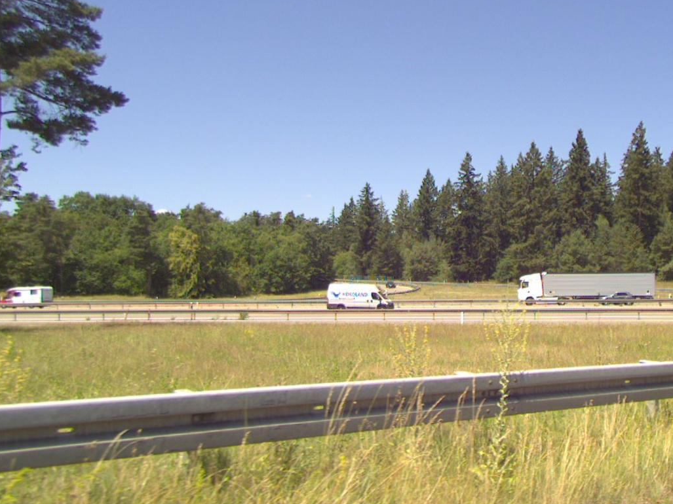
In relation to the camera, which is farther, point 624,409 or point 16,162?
point 16,162

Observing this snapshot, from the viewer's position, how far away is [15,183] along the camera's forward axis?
28756 mm

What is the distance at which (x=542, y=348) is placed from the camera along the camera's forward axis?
47.7ft

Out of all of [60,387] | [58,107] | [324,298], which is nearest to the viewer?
[60,387]

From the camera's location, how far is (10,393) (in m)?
7.90

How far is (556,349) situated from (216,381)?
883 cm

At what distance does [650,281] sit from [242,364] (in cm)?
7668

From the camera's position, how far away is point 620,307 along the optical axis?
181 ft

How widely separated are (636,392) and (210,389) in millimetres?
5159

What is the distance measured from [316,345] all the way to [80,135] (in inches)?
885

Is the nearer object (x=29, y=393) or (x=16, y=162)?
(x=29, y=393)

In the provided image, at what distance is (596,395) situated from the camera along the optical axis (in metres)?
4.77

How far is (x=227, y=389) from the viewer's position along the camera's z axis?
335 inches

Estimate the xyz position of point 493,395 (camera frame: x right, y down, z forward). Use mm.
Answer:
(1103, 964, 4362)

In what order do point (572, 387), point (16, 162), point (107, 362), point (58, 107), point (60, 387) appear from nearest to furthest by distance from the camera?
point (572, 387), point (60, 387), point (107, 362), point (16, 162), point (58, 107)

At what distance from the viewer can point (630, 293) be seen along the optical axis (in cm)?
6495

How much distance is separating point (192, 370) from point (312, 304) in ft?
178

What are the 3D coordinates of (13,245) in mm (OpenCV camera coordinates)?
(-14992, -212, 33199)

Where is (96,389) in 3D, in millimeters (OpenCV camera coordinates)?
(-2846, 1608, 8279)

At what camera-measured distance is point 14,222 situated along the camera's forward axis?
93.1 ft

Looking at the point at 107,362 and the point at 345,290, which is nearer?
the point at 107,362

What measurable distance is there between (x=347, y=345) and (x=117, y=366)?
578cm

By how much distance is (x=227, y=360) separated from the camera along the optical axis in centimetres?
1059
